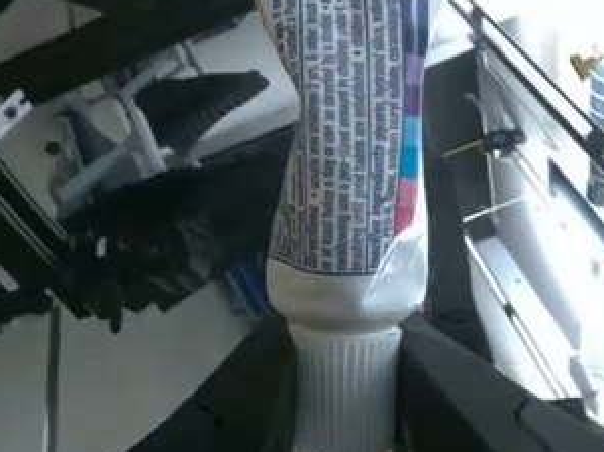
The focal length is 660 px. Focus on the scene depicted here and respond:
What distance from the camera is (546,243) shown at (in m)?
4.314

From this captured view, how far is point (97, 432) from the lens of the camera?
259.1 centimetres

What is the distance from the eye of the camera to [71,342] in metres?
2.672

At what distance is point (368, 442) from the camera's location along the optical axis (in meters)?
0.092

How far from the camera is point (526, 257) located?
14.733 ft

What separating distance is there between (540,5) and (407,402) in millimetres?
3818

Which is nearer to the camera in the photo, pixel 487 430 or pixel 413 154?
pixel 487 430

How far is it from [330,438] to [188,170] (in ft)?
6.055

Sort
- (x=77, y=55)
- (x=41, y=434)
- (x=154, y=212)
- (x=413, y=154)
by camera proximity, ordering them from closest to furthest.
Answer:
(x=413, y=154) → (x=77, y=55) → (x=154, y=212) → (x=41, y=434)

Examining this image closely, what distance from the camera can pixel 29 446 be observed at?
2128mm

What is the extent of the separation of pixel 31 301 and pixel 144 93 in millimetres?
2608

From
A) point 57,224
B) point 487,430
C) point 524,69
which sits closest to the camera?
point 487,430

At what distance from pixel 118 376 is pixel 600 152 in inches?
93.43

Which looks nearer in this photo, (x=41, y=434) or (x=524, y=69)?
(x=41, y=434)

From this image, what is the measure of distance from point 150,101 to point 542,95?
188.5 cm

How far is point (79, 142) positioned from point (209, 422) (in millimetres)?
2205

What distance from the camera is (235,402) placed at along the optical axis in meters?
0.073

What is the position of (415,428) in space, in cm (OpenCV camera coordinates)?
(1.4, 2.5, 8.2)

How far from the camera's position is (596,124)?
10.174 ft

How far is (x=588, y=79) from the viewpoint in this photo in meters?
3.096

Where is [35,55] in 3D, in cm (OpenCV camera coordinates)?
(-22.0, -14.1, 53.0)

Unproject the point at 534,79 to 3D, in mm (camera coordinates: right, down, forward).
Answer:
(1138, -719, 3230)

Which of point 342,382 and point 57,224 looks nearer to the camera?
point 342,382
